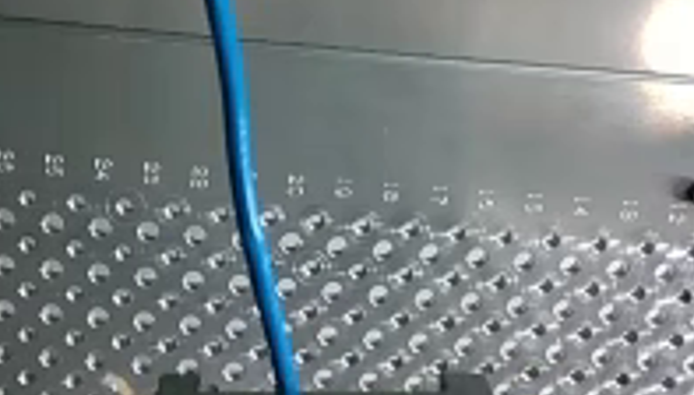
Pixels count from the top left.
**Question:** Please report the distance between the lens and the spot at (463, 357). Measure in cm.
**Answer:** The depth is 46.1 cm.

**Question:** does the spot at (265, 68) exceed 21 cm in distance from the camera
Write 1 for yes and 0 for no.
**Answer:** 1

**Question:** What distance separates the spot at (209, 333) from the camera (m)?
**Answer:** Roughly 0.454 m from the viewpoint.

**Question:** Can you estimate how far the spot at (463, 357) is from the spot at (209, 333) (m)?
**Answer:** The distance is about 0.111 m.

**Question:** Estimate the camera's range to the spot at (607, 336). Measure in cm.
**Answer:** Roughly 46.2 cm from the viewpoint.

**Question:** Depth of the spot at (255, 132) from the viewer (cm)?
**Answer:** Estimated at 43.6 cm.

